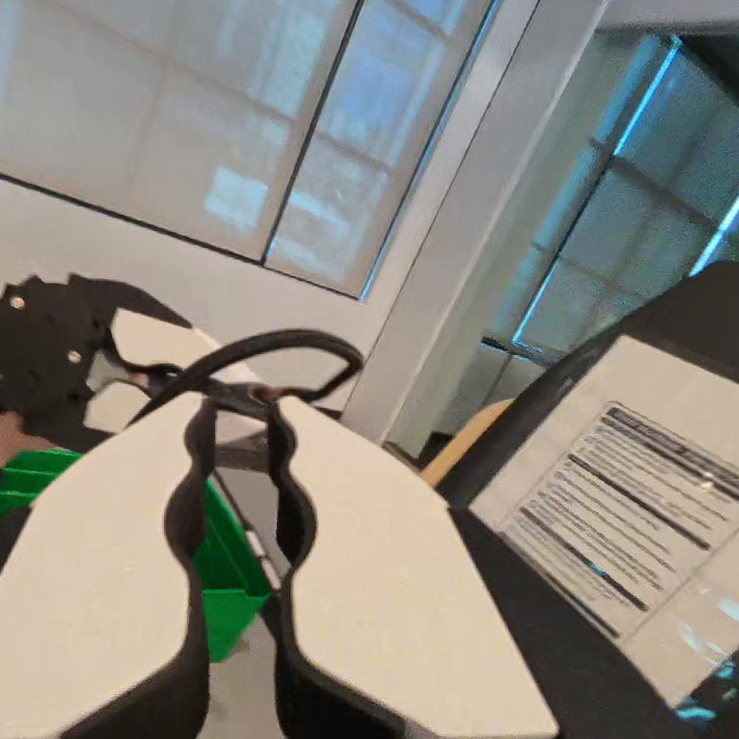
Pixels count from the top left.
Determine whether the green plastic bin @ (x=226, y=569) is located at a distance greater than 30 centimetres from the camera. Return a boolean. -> true
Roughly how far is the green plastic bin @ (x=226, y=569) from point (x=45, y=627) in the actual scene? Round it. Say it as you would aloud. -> fifty-seven centimetres
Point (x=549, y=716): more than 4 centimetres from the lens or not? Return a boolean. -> true
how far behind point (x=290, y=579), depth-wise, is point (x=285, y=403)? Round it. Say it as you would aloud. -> four centimetres
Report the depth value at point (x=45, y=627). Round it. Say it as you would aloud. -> seven centimetres
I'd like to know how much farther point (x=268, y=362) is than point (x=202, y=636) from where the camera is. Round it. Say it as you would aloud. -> three hundred fifty-four centimetres
